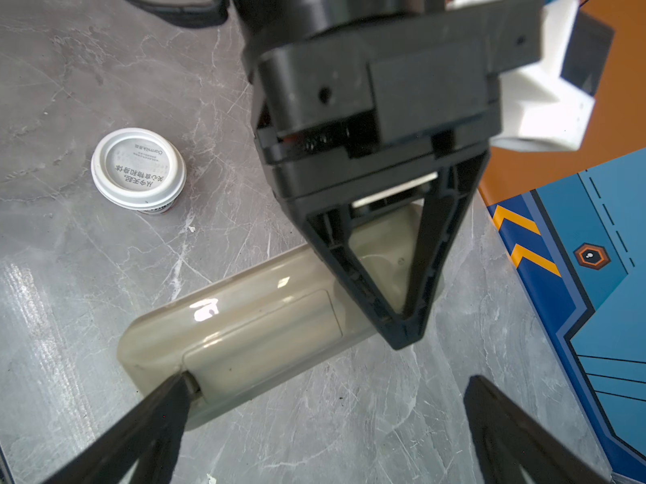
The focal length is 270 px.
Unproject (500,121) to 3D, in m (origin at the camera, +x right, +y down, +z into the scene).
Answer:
(0.051, -0.033, 0.075)

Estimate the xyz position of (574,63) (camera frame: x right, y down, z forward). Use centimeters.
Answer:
(10.0, -6.6, 10.3)

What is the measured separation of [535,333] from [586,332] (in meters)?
0.086

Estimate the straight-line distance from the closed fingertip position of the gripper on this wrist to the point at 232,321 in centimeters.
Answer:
4.1

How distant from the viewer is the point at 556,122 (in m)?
0.107

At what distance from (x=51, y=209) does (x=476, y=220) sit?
0.619 metres

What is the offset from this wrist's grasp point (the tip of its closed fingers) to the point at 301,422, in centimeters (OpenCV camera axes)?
(-2.6, 15.2, 23.3)

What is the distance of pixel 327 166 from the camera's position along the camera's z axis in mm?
70

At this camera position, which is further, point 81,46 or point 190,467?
point 81,46

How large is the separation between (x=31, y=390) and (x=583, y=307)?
2.561 ft

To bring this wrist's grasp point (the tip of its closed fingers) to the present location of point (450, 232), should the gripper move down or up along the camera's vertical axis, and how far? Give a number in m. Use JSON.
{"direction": "up", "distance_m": 0.051}

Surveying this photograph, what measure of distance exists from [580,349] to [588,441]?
16.3 centimetres

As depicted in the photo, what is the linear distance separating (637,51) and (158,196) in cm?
58.9

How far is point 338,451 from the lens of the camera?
13.31 inches

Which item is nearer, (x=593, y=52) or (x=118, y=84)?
(x=593, y=52)

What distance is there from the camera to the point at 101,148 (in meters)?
0.236

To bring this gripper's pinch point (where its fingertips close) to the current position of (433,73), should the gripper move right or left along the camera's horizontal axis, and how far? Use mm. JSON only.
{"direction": "right", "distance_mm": 20}

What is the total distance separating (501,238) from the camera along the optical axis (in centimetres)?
54.4

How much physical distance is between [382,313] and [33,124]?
15.63 inches

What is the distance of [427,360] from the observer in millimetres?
413

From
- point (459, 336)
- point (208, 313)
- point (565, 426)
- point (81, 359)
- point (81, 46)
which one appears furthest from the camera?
point (565, 426)

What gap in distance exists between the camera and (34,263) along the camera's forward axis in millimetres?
268

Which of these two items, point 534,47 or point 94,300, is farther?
point 94,300

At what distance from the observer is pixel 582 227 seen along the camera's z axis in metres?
0.449

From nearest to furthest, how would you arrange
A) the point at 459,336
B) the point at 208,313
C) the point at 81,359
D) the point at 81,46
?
the point at 208,313, the point at 81,359, the point at 81,46, the point at 459,336

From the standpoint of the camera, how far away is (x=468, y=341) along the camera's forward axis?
452 mm

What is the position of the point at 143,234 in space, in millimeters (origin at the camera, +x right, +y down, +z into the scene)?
(-197, -8, 306)
